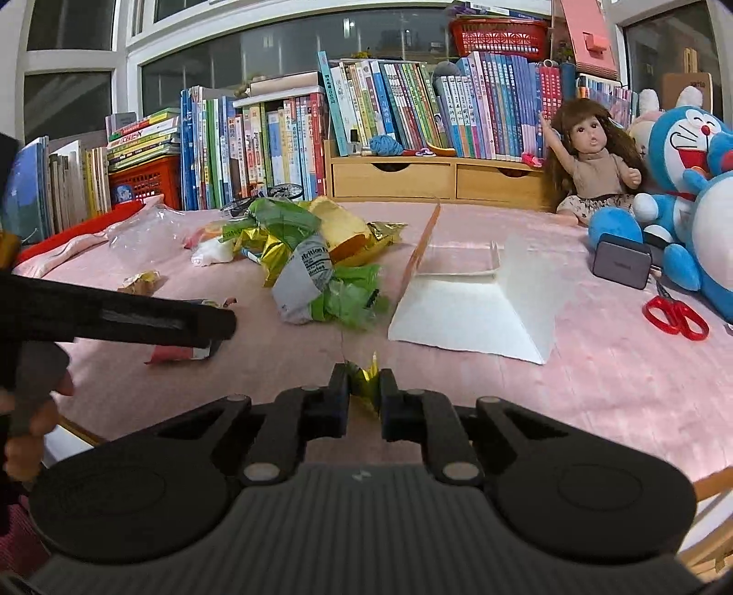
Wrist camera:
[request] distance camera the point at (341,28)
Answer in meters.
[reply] 0.75 meters from the camera.
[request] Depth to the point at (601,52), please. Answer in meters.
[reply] The depth is 0.45 meters.
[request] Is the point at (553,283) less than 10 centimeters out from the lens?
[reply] No.
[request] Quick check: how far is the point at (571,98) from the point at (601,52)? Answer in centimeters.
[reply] Approximately 15 centimeters.
